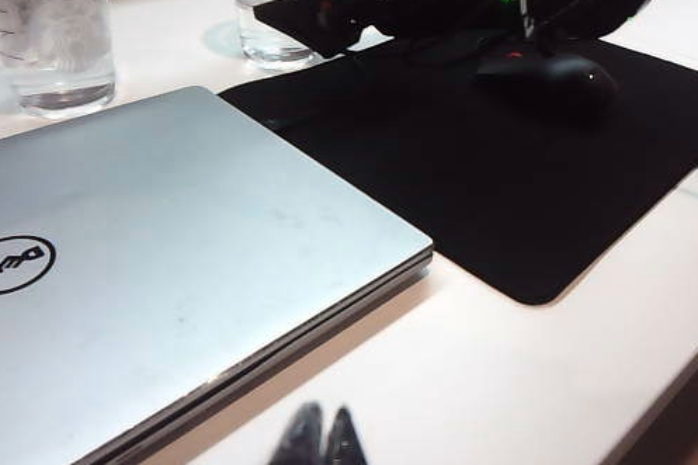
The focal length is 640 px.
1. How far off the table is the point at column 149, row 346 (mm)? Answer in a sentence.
Measured up from the table, the point at column 149, row 346 is at 21 mm.
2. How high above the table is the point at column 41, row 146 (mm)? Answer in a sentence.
Relative to the table, the height of the point at column 41, row 146 is 21 mm.
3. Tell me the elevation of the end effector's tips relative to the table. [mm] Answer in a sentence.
The tool tip's height over the table is 138 mm.
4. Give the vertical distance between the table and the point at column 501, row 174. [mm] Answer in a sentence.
Measured up from the table, the point at column 501, row 174 is at 0 mm.
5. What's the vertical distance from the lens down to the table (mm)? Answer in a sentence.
The lens's height over the table is 223 mm.
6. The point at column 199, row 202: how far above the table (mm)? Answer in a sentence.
The point at column 199, row 202 is 22 mm above the table.
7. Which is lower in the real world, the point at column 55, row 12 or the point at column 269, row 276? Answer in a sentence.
The one that's lower is the point at column 269, row 276.
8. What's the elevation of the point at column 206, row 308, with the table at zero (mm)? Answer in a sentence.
Measured up from the table, the point at column 206, row 308 is at 21 mm.
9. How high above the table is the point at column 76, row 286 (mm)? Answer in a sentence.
Relative to the table, the height of the point at column 76, row 286 is 21 mm.
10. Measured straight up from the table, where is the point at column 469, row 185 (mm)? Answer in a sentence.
Measured up from the table, the point at column 469, row 185 is at 0 mm.
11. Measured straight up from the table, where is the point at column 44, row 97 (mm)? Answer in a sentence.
Relative to the table, the height of the point at column 44, row 97 is 15 mm.
